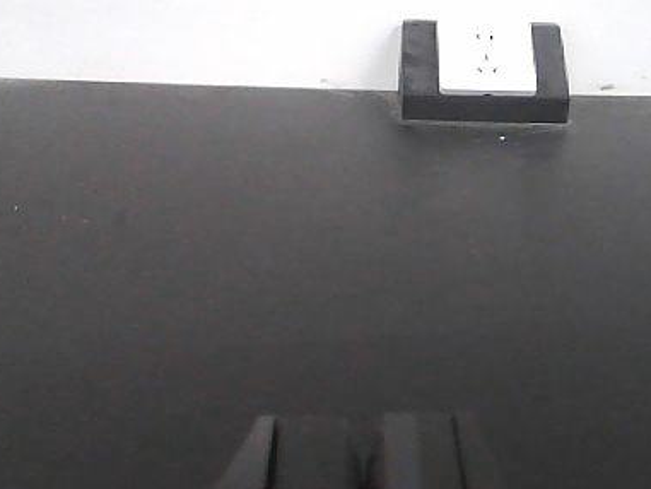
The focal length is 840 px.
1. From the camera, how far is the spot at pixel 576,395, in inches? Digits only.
15.5
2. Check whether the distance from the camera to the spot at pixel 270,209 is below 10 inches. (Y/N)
N
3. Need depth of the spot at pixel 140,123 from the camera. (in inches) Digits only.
28.6
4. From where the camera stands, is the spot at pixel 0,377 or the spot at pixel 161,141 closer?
spot at pixel 0,377
